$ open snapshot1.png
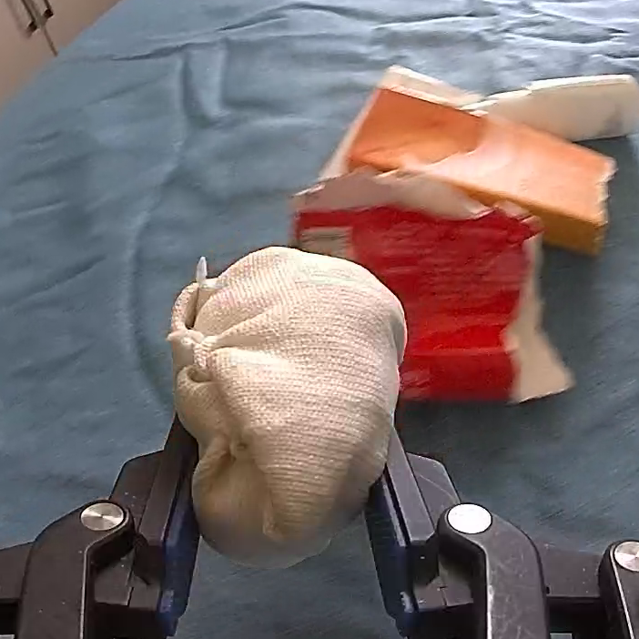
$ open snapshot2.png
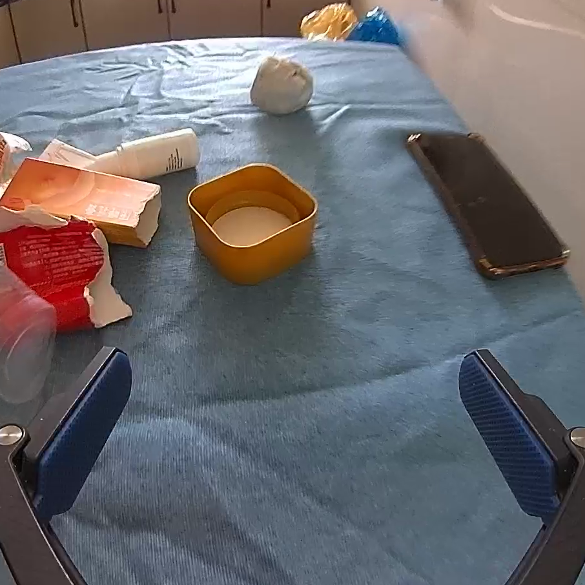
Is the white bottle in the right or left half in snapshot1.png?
right
